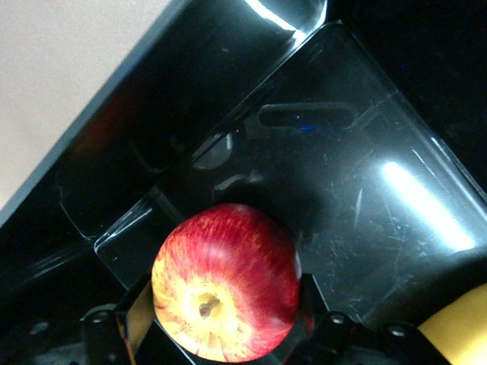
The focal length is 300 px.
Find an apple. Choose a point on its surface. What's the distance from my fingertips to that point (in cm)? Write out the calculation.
Where the fingertips would meet: at (227, 297), depth: about 16.4 cm
Apple: at (224, 300), depth: about 12.5 cm
Ahead = object depth - fingertip depth = 12.5 - 16.4 = -3.9 cm
Right of the fingertips: about 0.1 cm
Down from the fingertips: about -1.3 cm
Total distance = sqrt(ahead^2 + right^2 + down^2) = sqrt((-3.9)^2 + 0.1^2 + (-1.3)^2) = 4.1 cm
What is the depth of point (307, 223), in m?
0.17
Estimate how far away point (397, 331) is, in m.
0.10
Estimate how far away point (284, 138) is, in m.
0.17
